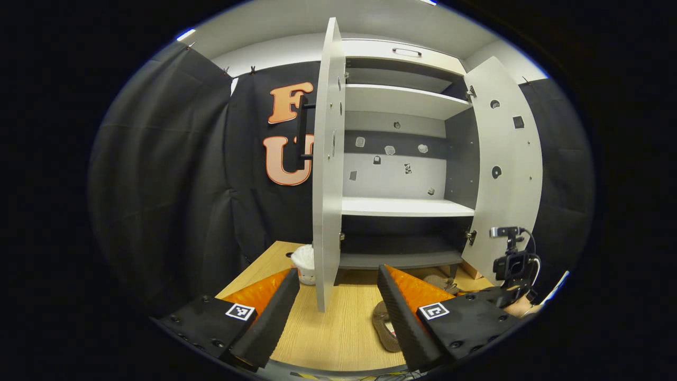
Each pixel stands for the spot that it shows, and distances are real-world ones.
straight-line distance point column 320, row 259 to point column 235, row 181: 931mm.
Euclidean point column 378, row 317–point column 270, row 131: 1120mm.
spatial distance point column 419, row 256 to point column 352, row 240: 284mm.
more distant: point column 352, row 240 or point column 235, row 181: Point column 235, row 181.
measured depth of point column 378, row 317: 343mm.
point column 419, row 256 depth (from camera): 518mm.
